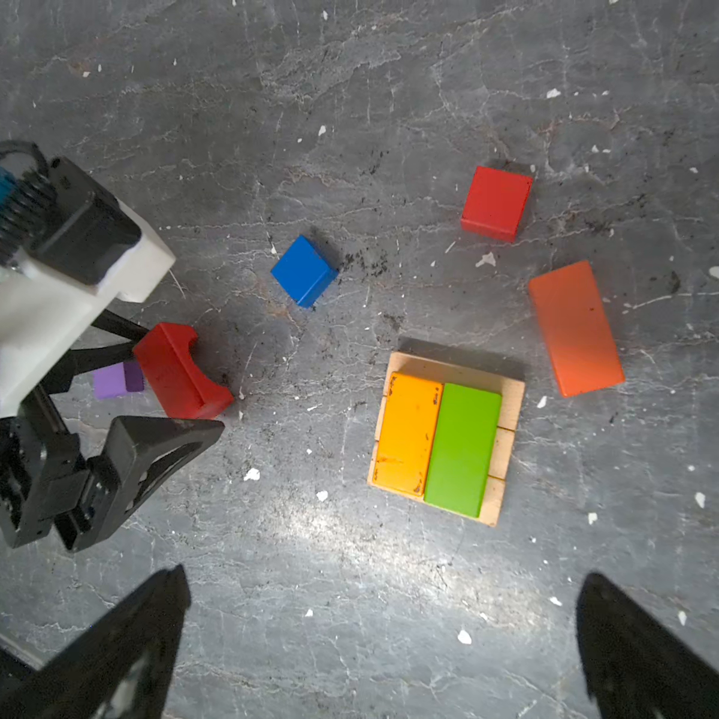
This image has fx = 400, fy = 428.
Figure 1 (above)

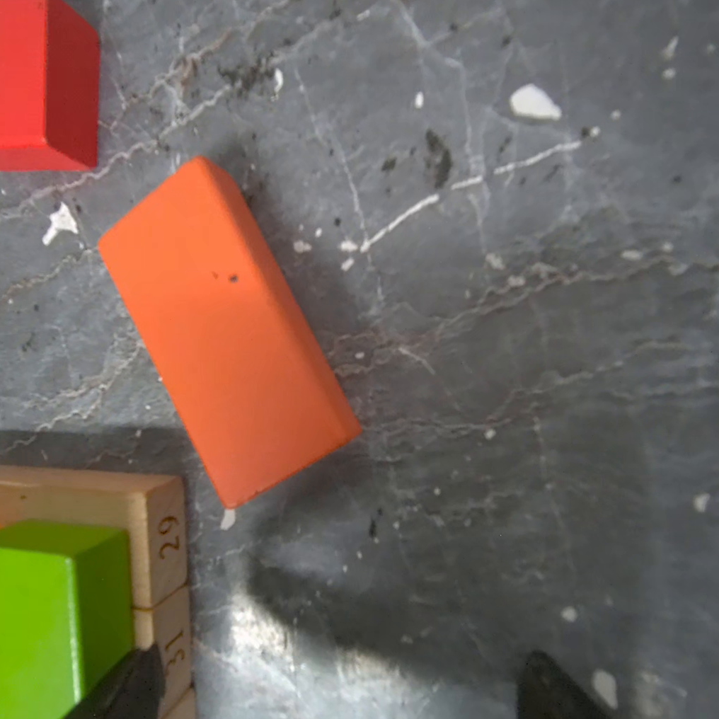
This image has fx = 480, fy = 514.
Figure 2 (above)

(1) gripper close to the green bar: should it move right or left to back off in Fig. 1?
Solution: Left
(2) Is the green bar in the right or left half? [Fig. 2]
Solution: Left
